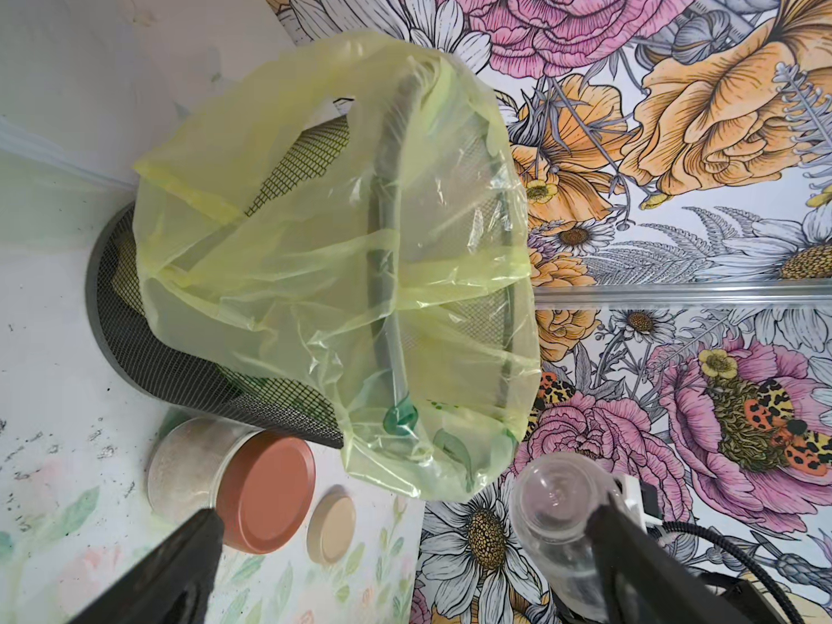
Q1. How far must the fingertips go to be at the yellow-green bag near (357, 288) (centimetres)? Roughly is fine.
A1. 8 cm

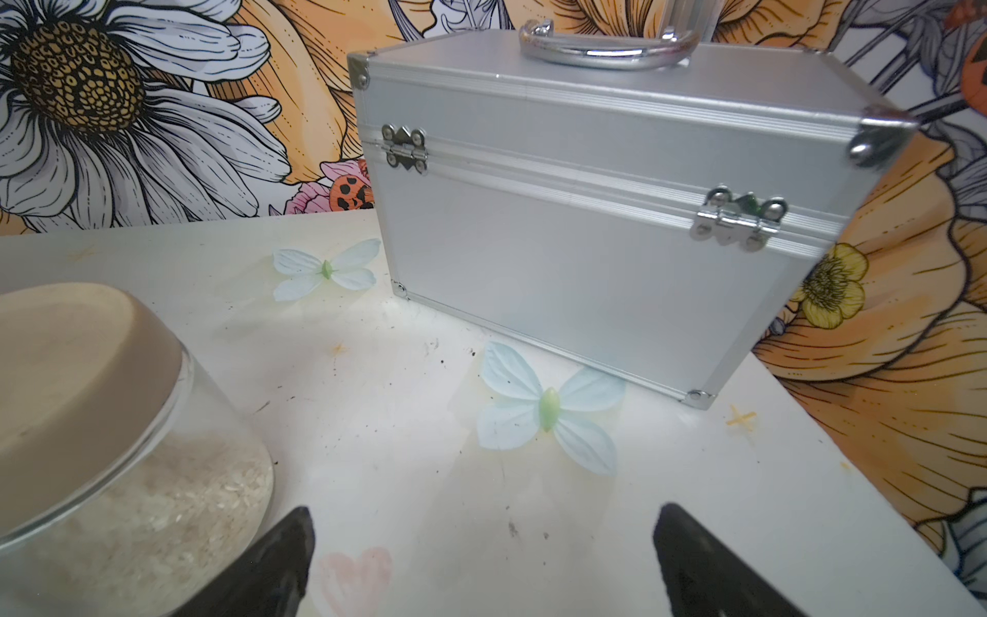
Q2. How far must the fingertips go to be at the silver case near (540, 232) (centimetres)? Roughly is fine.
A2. 14 cm

